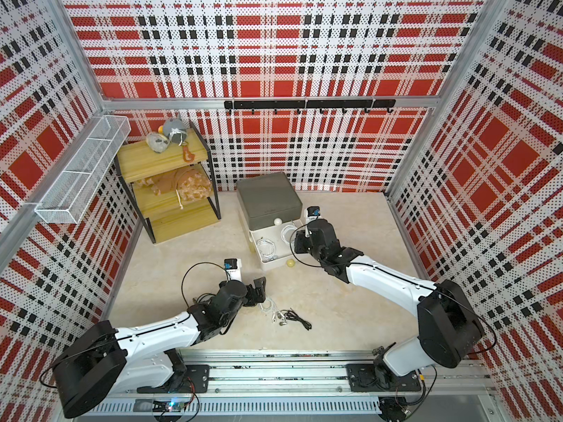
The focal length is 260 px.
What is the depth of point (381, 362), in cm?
65.7
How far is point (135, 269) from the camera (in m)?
0.99
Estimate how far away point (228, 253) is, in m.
1.02
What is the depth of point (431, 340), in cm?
45.4
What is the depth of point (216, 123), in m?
1.00
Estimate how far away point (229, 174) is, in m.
1.23
